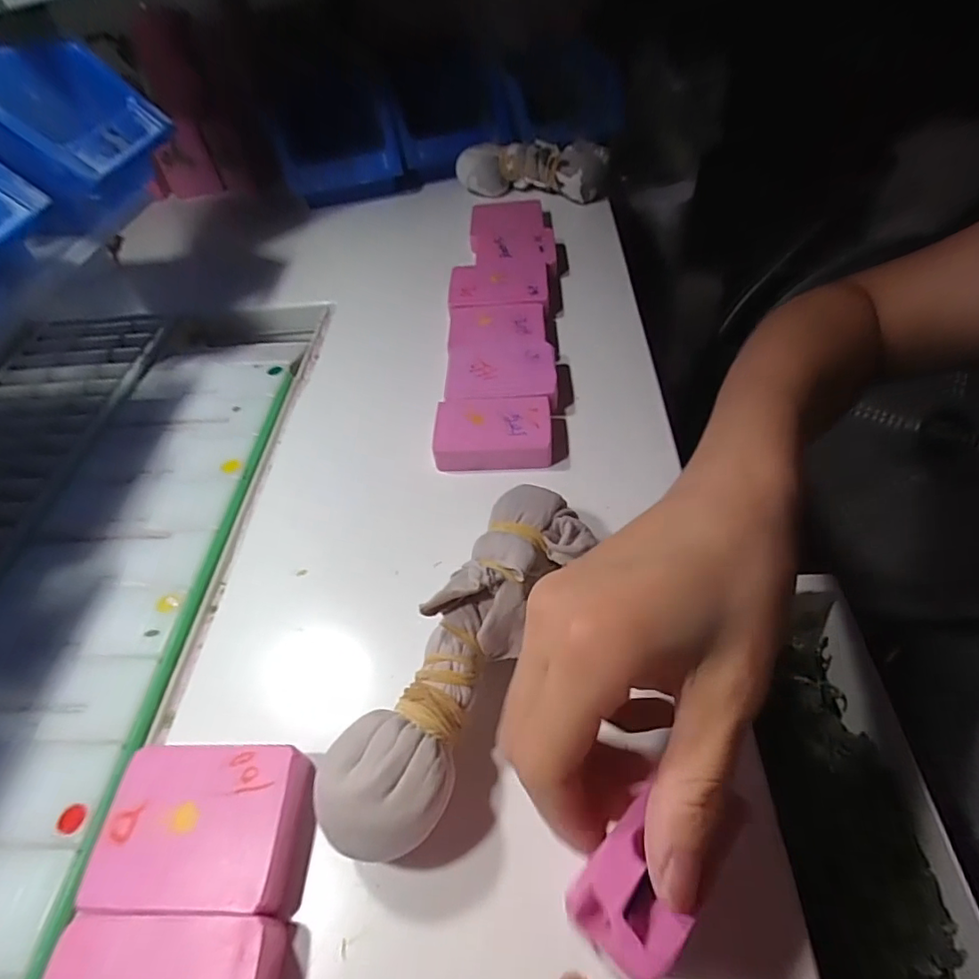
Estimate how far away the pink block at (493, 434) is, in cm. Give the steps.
Edges: (432, 438), (553, 433)
Physical size ≈ 7.6 cm
Size in pixels = √((553 − 432)² + (438 − 433)²) = 121 px
Focal length ≈ 540 px
Depth = focal length × physical size / size in pixels = 540 × 7.6 / 121 = 33.9 cm
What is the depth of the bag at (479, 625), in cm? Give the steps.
Edges: (568, 506), (338, 850)
Physical size ≈ 17.8 cm
Size in pixels = √((568 − 338)² + (850 − 506)²) = 414 px
Depth = focal length × physical size / size in pixels = 540 × 17.8 / 414 = 23.2 cm
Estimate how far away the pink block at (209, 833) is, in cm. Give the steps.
Edges: (98, 837), (313, 837)
Physical size ≈ 8.3 cm
Size in pixels = 313 − 98 = 215 px
Depth = focal length × physical size / size in pixels = 540 × 8.3 / 215 = 20.8 cm
